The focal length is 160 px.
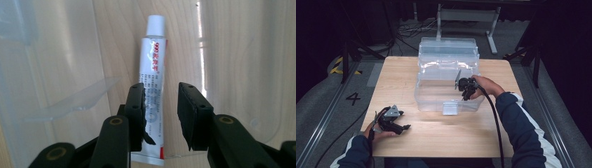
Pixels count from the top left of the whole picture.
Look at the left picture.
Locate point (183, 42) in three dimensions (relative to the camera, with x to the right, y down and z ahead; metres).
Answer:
(0.033, -0.038, 0.144)

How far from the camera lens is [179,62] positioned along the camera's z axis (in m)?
0.147

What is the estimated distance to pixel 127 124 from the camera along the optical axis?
69mm

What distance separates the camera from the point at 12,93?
0.147 meters

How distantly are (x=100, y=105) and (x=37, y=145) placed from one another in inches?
3.06

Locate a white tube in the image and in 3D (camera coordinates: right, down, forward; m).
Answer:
(153, 87), at (0.004, 0.003, 0.120)

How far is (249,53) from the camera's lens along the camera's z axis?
0.486 ft

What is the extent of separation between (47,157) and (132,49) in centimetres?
10.9

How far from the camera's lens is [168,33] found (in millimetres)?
142

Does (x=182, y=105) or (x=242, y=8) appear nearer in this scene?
(x=182, y=105)

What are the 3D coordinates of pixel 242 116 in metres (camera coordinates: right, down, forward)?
(0.097, 0.033, 0.160)

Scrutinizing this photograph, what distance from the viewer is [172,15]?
0.456 feet

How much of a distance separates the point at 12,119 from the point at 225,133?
0.187m

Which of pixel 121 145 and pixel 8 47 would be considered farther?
pixel 8 47

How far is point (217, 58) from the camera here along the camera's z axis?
0.148 meters

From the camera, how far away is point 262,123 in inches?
6.39

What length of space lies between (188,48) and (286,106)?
4.76 inches

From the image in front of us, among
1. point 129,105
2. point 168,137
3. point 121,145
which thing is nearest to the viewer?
point 121,145
